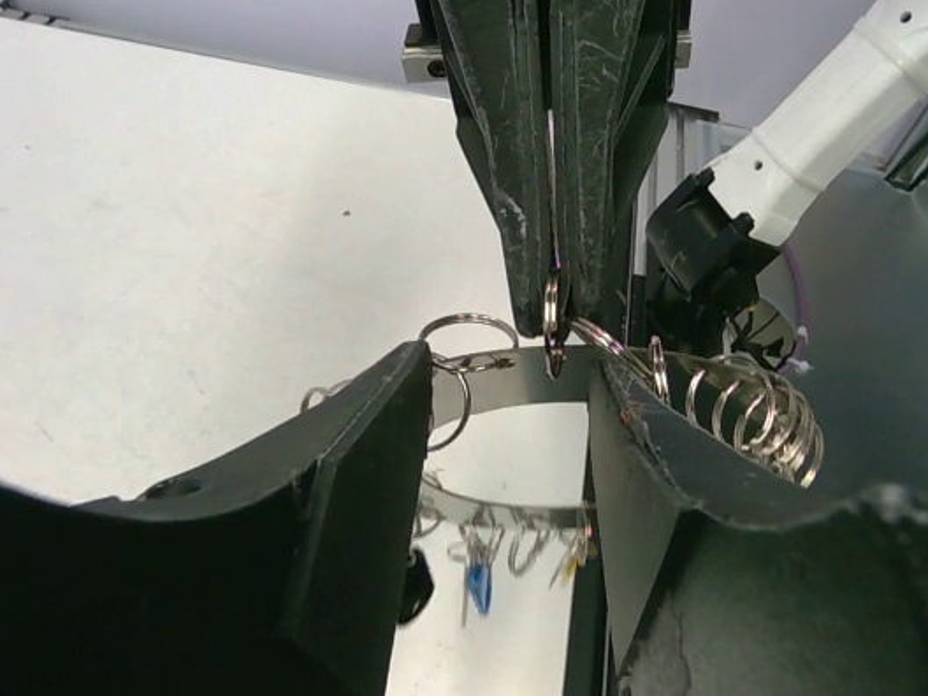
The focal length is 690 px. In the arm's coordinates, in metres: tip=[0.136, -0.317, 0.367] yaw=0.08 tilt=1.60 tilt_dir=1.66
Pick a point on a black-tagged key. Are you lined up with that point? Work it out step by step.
Black-tagged key: at (415, 609)
Where the gripper would land, going straight down: (507, 361)
Error right in the image ~ -0.028 m
Error up in the image ~ 0.041 m, ignoring height (the point only appears below the landing spot because of the viewpoint)
Image right, in the arm's axes = (cos(yaw), sin(yaw)) = (cos(0.08), sin(0.08)) = (0.997, 0.080)
Image up, in the arm's axes = (-sin(yaw), cos(yaw)) = (-0.080, 0.997)
Move = error right * image right + error up * image up = -0.028 * (0.997, 0.080) + 0.041 * (-0.080, 0.997) = (-0.031, 0.039) m
New position = tip + move = (0.136, -0.317) + (-0.031, 0.039) = (0.105, -0.278) m
Length of the move = sqrt((-0.031)**2 + 0.039**2) = 0.050 m
Lined up (within 0.02 m)? 0.050 >= 0.02, so no
